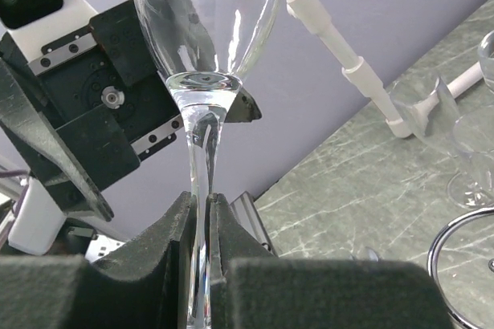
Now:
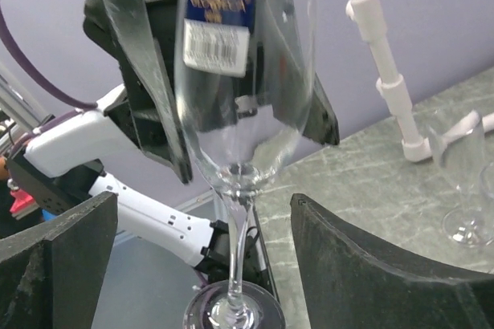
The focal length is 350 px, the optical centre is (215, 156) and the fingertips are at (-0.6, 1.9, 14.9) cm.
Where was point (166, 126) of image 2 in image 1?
[75, 181]
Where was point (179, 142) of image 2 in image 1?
[91, 189]
